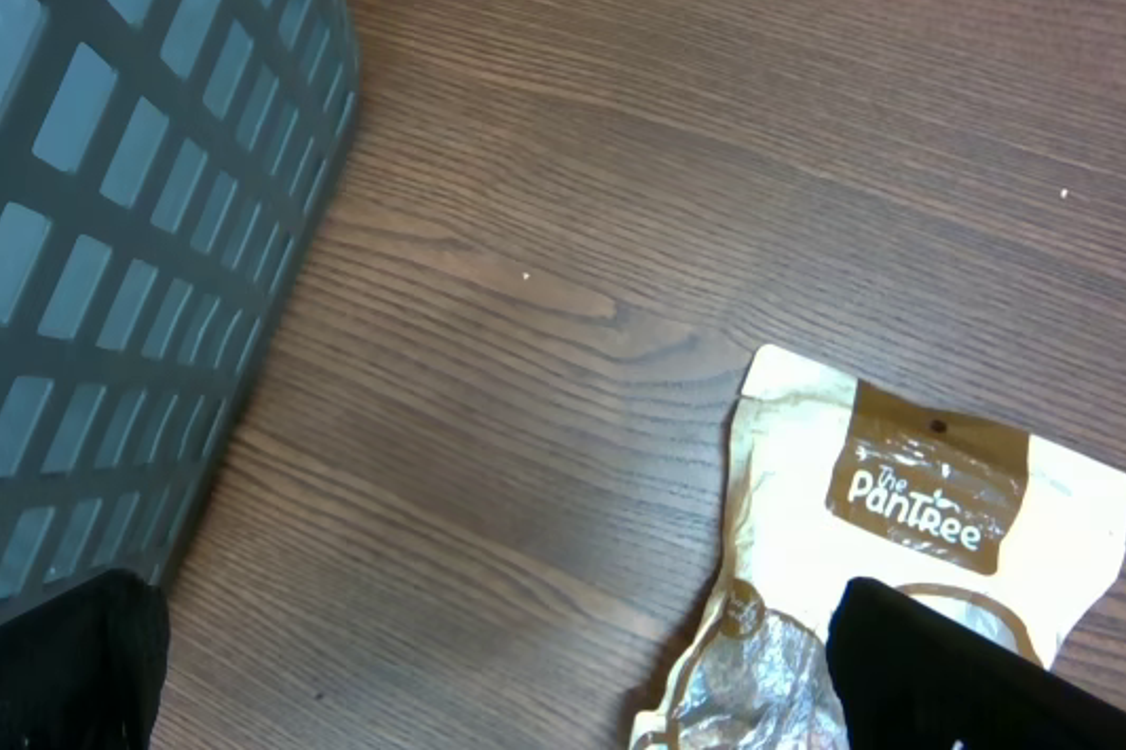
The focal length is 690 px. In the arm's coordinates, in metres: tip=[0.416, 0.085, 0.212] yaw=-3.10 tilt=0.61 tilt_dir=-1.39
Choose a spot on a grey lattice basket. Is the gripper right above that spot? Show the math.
Grey lattice basket: pixel (81, 140)
Going straight down, the gripper lands at: (525, 515)
Offset right in the picture ≈ -0.095 m
Offset up in the picture ≈ 0.092 m
Picture right, in the arm's axes = (cos(yaw), sin(yaw)) = (cos(-3.10), sin(-3.10)) = (-0.999, -0.042)
Picture up, in the arm's axes = (-sin(yaw), cos(yaw)) = (0.042, -0.999)
Move = offset right × picture right + offset up × picture up = -0.095 × (-0.999, -0.042) + 0.092 × (0.042, -0.999) = (0.099, -0.088) m
Goal = tip + move = (0.416, 0.085) + (0.099, -0.088) = (0.515, -0.003) m
Distance to move = √(0.099² + (-0.088)²) = 0.132 m
Lined up (within 0.02 m)? 0.132 ≥ 0.02, so no
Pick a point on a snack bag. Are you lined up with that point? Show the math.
Snack bag: pixel (915, 497)
Going straight down, the gripper lands at: (525, 515)
Offset right in the picture ≈ 0.158 m
Offset up in the picture ≈ 0.011 m
Picture right, in the arm's axes = (cos(yaw), sin(yaw)) = (cos(-3.10), sin(-3.10)) = (-0.999, -0.042)
Picture up, in the arm's axes = (-sin(yaw), cos(yaw)) = (0.042, -0.999)
Move = offset right × picture right + offset up × picture up = 0.158 × (-0.999, -0.042) + 0.011 × (0.042, -0.999) = (-0.157, -0.018) m
Goal = tip + move = (0.416, 0.085) + (-0.157, -0.018) = (0.259, 0.067) m
Distance to move = √((-0.157)² + (-0.018)²) = 0.158 m
Lined up (within 0.02 m)? 0.158 ≥ 0.02, so no
